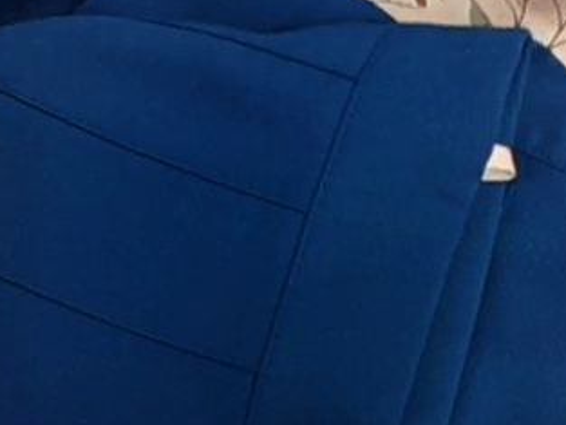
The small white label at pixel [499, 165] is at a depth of 0.168 metres.
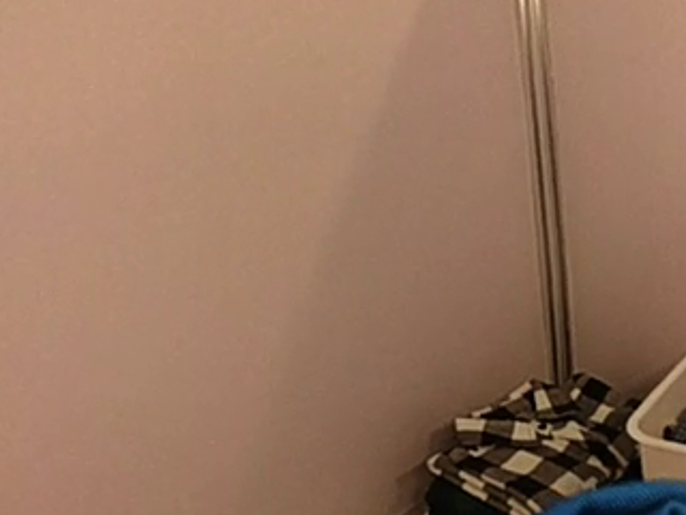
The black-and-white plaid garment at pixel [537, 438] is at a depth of 0.865 metres.
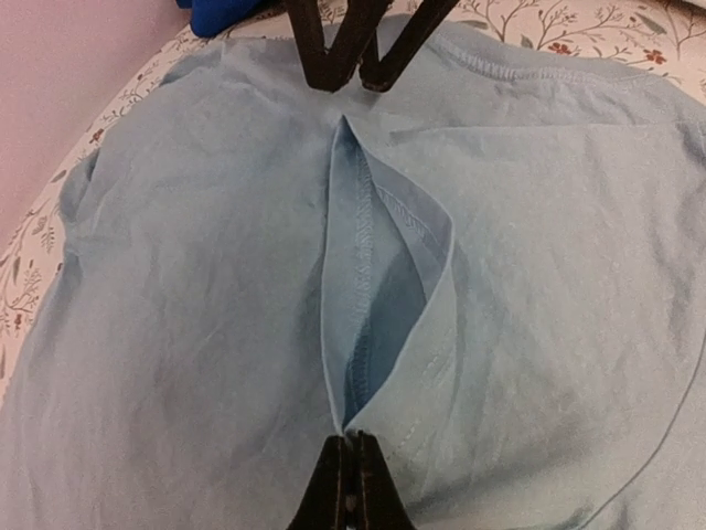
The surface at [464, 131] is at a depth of 0.181 metres.
